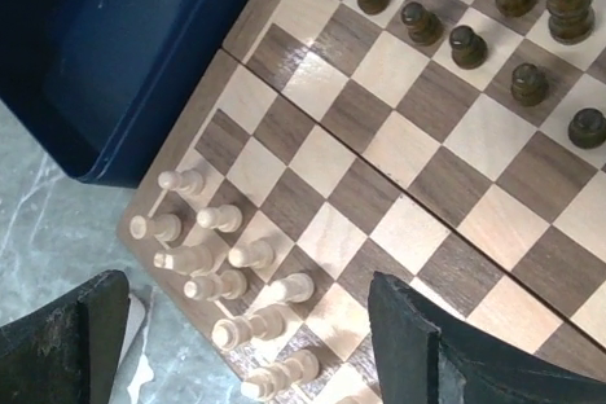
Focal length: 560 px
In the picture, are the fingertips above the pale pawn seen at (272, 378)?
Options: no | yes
yes

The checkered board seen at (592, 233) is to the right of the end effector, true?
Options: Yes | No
Yes

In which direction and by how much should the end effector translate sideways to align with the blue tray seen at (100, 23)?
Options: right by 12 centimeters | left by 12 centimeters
left by 12 centimeters

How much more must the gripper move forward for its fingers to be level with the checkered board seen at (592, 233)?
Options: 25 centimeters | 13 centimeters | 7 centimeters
7 centimeters

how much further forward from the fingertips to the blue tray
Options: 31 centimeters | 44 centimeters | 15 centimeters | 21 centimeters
31 centimeters

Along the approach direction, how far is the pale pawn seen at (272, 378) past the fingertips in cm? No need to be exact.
3 centimeters

